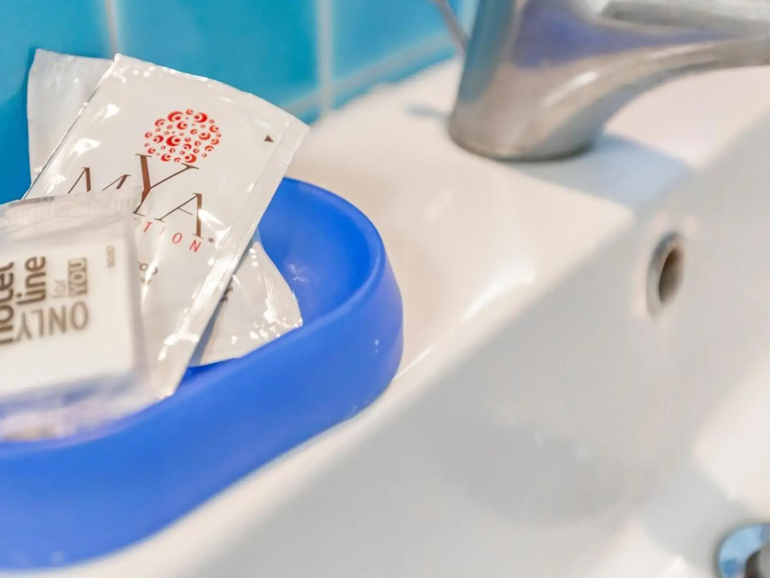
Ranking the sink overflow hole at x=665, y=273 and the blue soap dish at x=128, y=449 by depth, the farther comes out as the sink overflow hole.
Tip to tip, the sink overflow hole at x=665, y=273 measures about 0.9 in.
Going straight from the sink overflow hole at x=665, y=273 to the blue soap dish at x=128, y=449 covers 7.1 in.
